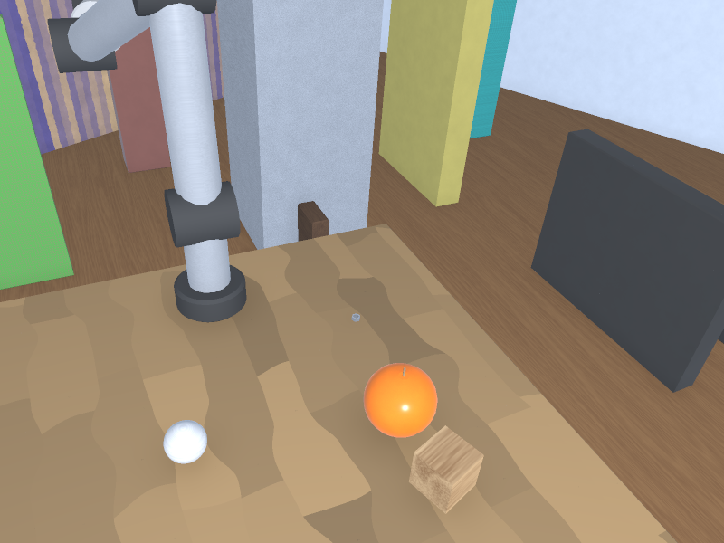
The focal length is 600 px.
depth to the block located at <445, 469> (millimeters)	533
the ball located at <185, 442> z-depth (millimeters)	551
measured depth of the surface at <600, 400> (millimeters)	1725
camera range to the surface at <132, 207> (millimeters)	2413
